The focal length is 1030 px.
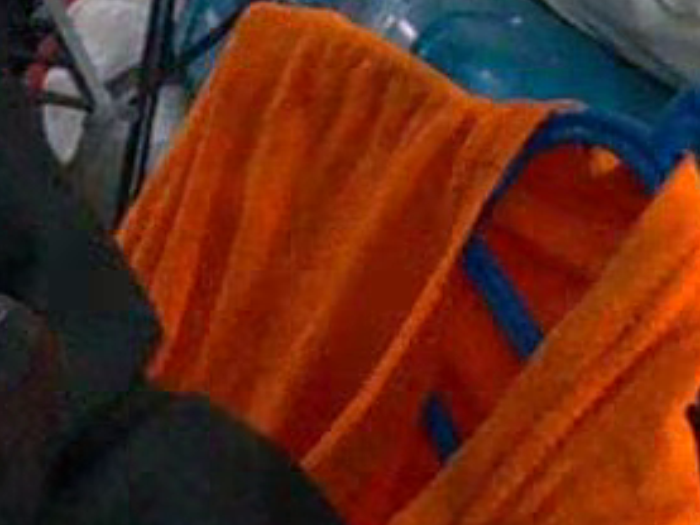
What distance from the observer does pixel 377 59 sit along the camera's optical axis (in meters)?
0.306

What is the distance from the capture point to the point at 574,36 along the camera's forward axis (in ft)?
2.643

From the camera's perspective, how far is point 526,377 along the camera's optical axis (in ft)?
0.786

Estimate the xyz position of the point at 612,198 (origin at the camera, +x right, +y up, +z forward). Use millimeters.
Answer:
(65, 15, 261)

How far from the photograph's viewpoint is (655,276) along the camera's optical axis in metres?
0.230

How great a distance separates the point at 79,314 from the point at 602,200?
0.165m

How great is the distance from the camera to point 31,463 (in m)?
0.094

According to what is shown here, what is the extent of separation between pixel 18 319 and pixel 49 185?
0.140 feet

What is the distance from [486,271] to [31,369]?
19.1 cm

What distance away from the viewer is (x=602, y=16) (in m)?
0.793

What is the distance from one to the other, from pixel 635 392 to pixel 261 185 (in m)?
0.137

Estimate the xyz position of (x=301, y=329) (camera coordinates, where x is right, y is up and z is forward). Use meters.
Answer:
(-0.014, -0.020, 0.303)

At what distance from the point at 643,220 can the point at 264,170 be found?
0.414ft

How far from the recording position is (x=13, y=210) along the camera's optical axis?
0.423 ft

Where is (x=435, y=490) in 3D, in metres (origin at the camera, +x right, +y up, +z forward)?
(0.020, -0.055, 0.244)

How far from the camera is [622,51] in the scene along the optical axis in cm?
80.4

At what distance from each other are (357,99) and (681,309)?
120 millimetres

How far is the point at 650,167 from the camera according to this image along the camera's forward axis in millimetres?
246
